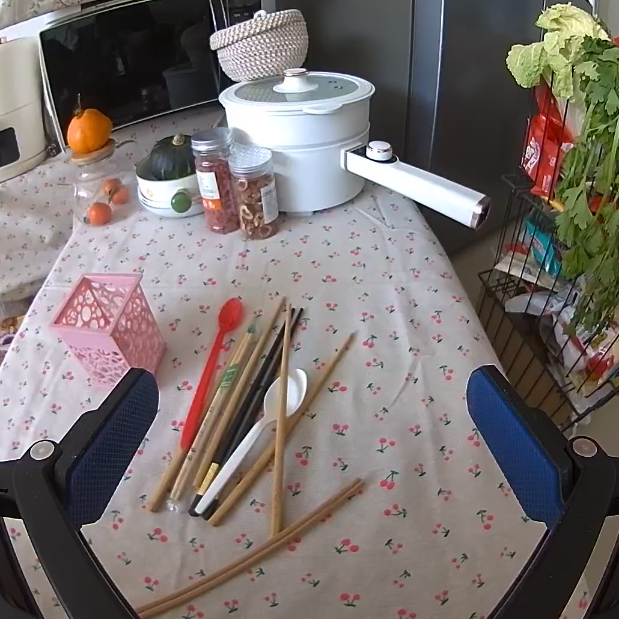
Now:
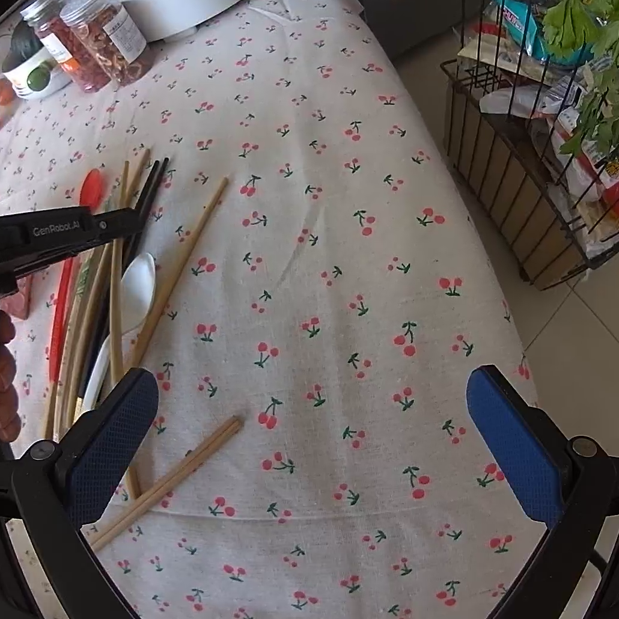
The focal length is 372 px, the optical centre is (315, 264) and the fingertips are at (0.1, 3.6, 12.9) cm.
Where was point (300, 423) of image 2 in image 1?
[409, 486]
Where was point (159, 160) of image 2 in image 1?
[295, 308]
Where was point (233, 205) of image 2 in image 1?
[358, 351]
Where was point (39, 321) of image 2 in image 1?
[167, 399]
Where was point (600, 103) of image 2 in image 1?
[588, 301]
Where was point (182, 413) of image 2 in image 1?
[316, 481]
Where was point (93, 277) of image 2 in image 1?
[238, 378]
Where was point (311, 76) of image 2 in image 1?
[406, 274]
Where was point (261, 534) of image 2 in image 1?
[378, 563]
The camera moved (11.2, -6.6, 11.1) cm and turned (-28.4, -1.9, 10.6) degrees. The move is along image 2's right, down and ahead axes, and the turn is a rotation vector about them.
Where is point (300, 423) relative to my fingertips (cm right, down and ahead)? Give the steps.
In image 1: (409, 486)
Lens distortion: too large to triangulate
Depth by eye ≈ 18.9 cm
Right of the camera ≈ -0.8 cm
Down from the camera ≈ 8.6 cm
Offset = (right, down, depth) − fingertips = (-0.8, 8.6, 18.9) − (0.1, 3.6, 12.9) = (-0.9, 5.0, 6.0) cm
Would the fingertips close on that exact spot? no
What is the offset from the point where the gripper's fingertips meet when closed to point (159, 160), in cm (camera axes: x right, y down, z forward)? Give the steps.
In image 1: (295, 308)
Lens distortion: too large to triangulate
Depth by eye ≈ 28.6 cm
Right of the camera ≈ -13.2 cm
Down from the camera ≈ -8.9 cm
Offset = (right, down, depth) − fingertips = (-13.2, -8.9, 28.6) − (0.1, 3.6, 12.9) = (-13.3, -12.5, 15.7) cm
Would the fingertips close on that exact spot? no
